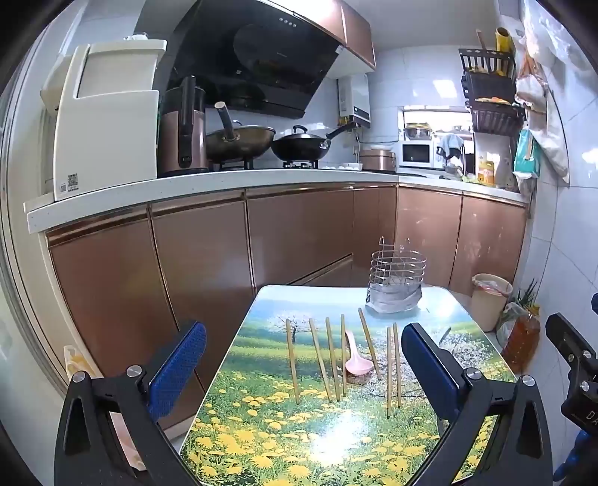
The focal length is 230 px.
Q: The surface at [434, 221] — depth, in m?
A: About 1.275 m
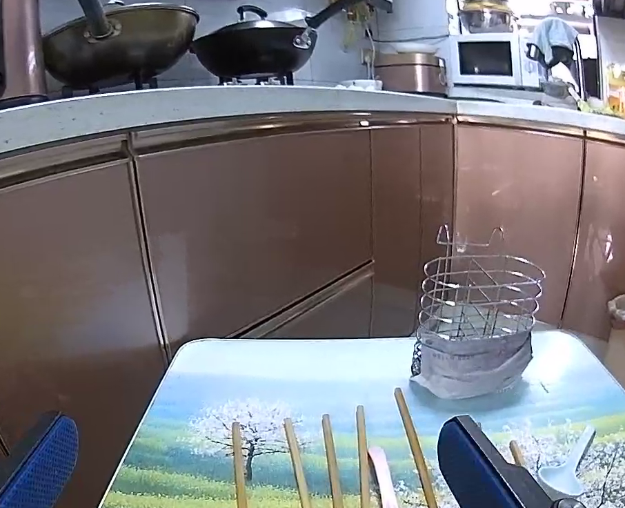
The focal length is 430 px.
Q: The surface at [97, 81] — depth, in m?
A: About 0.649 m
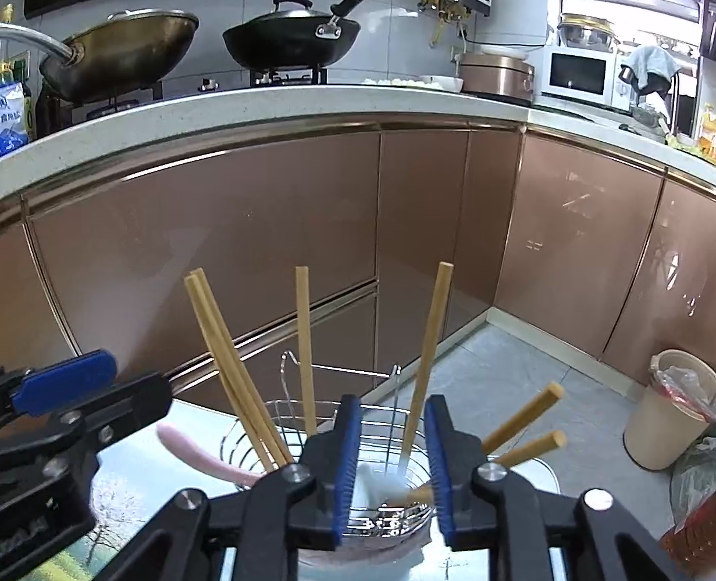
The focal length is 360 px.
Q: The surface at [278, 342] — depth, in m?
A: About 0.617 m
